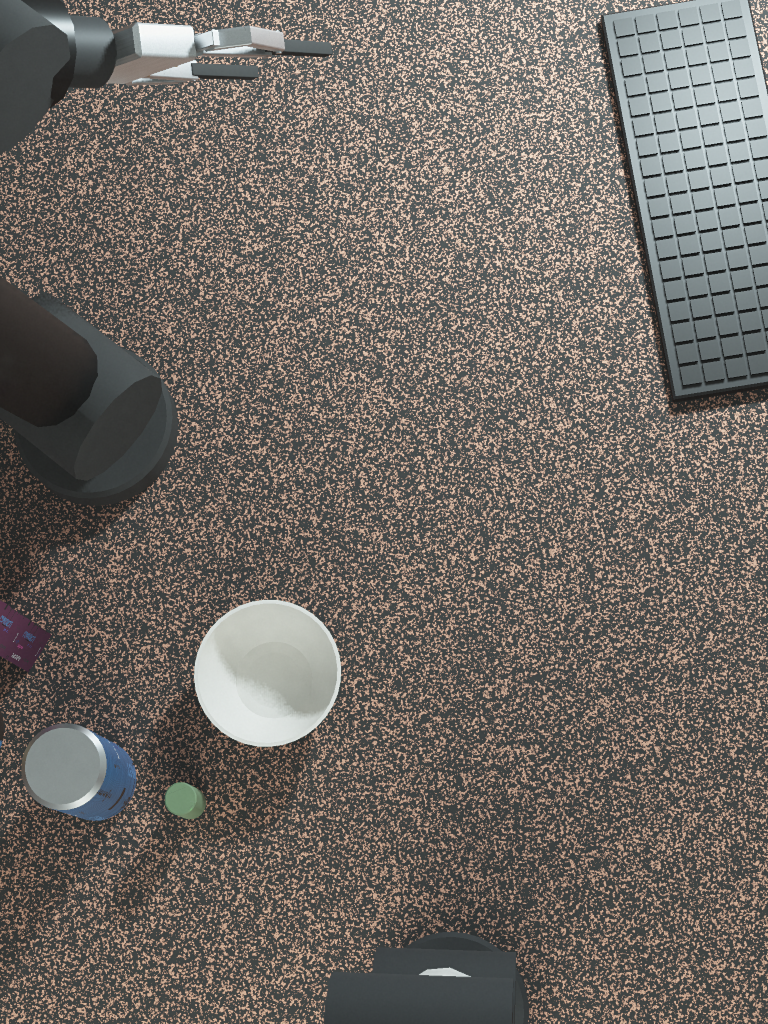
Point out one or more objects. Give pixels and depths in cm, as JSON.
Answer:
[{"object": "keyboard", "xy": [698, 184], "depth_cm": 161.5}, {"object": "can", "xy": [78, 772], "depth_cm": 143.1}]

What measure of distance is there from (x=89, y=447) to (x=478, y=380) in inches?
13.66

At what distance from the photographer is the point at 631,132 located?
1.634 metres

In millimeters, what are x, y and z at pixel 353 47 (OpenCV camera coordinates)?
(-27, -415, 1687)

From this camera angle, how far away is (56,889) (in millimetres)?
1534

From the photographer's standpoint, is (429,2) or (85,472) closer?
(85,472)

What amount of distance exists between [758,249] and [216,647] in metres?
0.566

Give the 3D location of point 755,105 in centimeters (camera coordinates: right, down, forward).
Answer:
(32.1, -35.1, 162.8)

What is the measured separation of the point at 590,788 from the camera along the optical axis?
1.521m

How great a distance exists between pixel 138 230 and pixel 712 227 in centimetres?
49.9

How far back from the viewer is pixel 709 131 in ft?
5.334

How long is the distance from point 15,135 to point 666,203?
0.596 metres

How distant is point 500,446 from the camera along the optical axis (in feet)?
5.224

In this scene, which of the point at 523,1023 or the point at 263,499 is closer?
the point at 523,1023

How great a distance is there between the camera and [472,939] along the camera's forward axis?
1468 mm

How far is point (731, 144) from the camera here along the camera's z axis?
1.621 metres

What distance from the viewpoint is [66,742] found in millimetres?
1437

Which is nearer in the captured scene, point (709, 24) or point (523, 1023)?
point (523, 1023)
